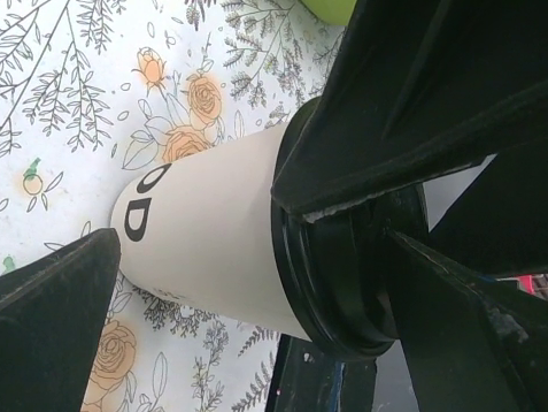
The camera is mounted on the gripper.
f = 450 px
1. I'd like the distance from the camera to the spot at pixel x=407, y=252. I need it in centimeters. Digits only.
12.9
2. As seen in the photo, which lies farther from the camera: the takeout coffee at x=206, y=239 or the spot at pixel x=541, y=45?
takeout coffee at x=206, y=239
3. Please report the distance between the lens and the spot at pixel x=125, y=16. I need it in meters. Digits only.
0.225
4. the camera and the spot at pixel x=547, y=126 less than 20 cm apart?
Yes
